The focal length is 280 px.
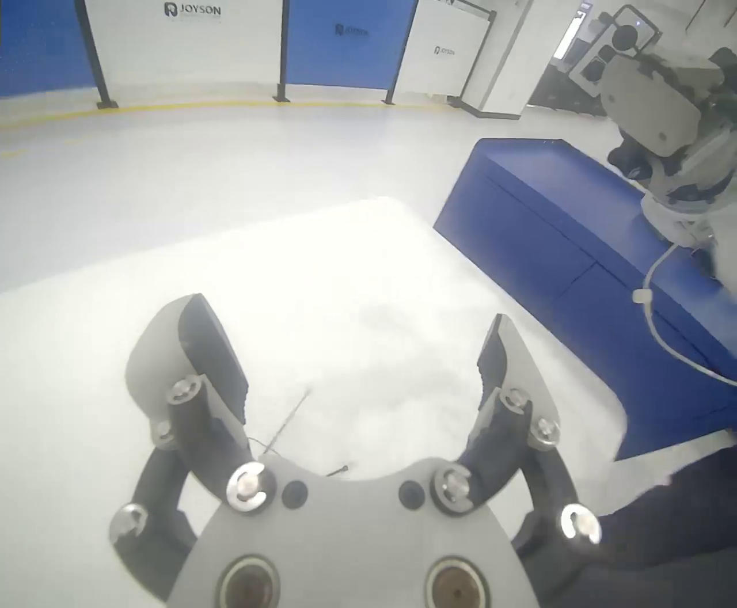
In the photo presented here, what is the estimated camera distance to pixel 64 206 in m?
1.266

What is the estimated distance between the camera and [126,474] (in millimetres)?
233

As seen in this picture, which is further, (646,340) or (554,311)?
(554,311)

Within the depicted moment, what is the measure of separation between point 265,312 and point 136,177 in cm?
177.6

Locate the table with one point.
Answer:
(321, 247)

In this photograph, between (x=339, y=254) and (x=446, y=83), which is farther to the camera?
(x=446, y=83)

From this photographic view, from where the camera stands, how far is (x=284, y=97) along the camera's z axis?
260.7cm

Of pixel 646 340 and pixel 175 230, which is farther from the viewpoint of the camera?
pixel 175 230

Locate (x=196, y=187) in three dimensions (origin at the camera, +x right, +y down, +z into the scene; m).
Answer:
(-0.929, -0.667, 1.553)

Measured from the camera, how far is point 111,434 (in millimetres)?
248

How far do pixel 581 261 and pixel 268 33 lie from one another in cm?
303.0

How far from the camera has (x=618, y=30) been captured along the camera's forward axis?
18.2 cm

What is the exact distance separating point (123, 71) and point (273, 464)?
305.4 cm

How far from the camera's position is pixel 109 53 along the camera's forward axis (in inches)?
67.90

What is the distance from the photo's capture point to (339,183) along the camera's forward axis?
190.0 centimetres

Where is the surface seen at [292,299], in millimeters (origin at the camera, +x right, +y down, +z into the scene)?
(-91, -6, 389)

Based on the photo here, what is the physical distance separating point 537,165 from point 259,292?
616 mm

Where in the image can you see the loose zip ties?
[291, 411]

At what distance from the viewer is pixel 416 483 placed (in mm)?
62
